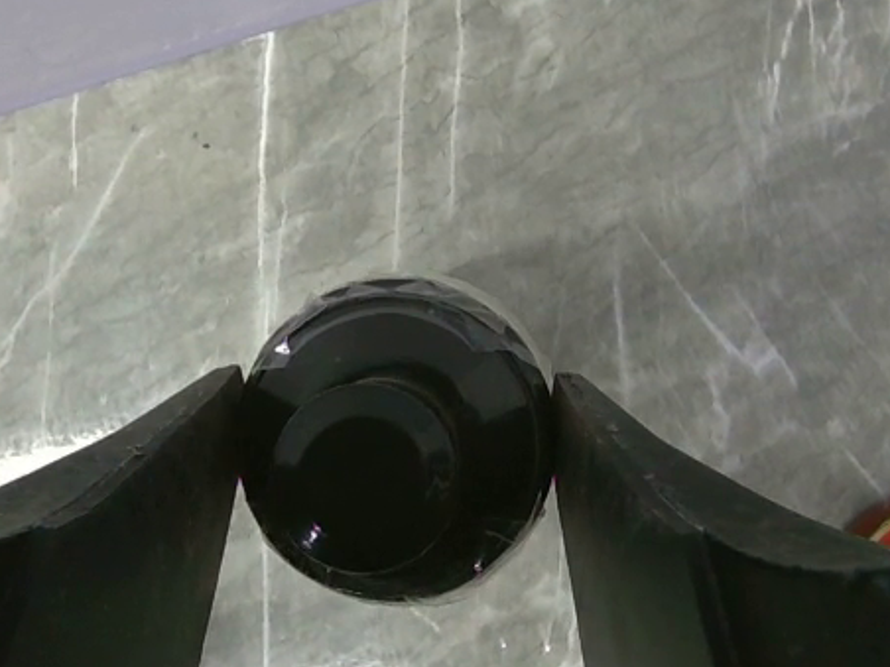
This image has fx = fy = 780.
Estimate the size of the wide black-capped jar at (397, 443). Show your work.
True size ≈ 5.6 cm
Edge pixels: (397, 278), (397, 601)
Size in pixels = 601 − 278 = 323 px
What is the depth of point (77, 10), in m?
0.25
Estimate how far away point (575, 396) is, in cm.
12.8
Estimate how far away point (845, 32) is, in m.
0.24
